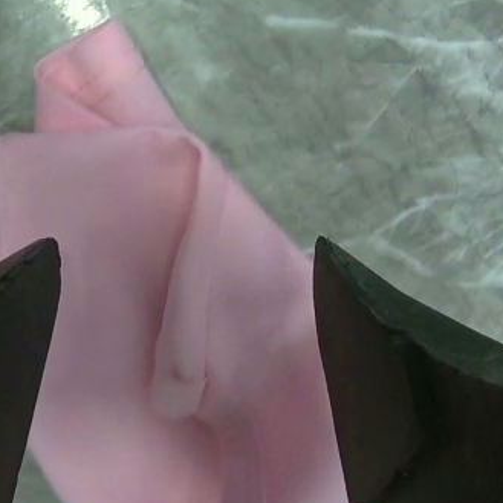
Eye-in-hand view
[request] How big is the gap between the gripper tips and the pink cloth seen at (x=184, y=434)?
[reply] approximately 72 mm
